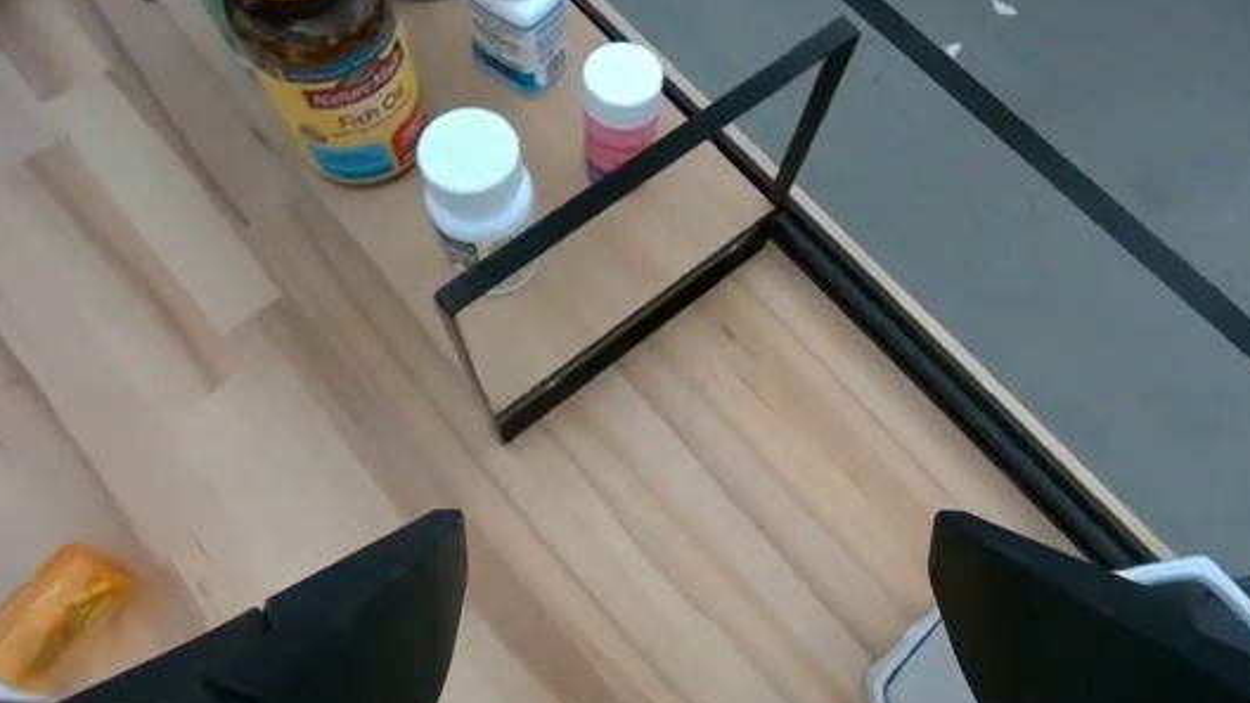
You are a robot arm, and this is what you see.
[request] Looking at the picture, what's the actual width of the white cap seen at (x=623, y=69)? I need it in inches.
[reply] 1.4 in.
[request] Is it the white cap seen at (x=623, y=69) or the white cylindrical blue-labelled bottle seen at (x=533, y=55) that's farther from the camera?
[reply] The white cylindrical blue-labelled bottle.
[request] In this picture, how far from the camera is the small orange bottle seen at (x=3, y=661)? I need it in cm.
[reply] 34.7 cm.
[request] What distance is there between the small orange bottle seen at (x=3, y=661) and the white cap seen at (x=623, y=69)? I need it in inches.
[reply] 15.6 in.
